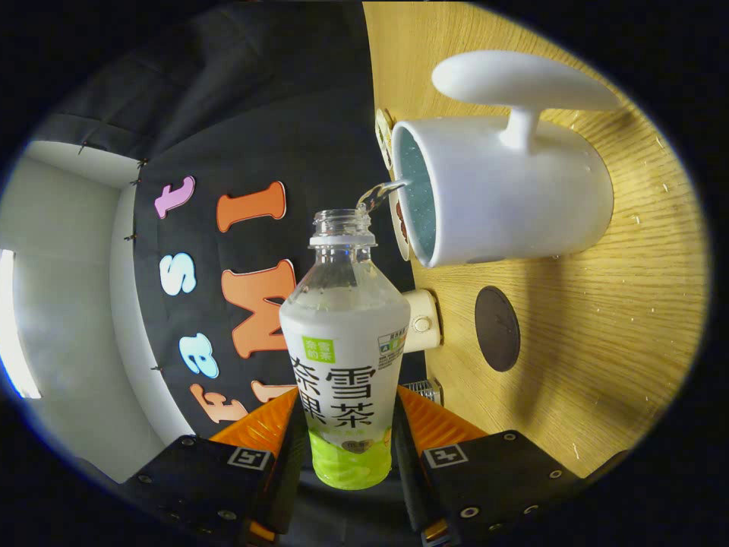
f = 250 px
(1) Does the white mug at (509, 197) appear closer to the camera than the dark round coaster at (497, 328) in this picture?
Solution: yes
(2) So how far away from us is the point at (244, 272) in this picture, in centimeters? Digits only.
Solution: 74.6
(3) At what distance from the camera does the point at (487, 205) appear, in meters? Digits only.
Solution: 0.078
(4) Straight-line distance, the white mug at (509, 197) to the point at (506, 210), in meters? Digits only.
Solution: 0.005
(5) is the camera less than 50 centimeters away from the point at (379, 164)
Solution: no
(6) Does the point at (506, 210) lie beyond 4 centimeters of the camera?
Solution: yes
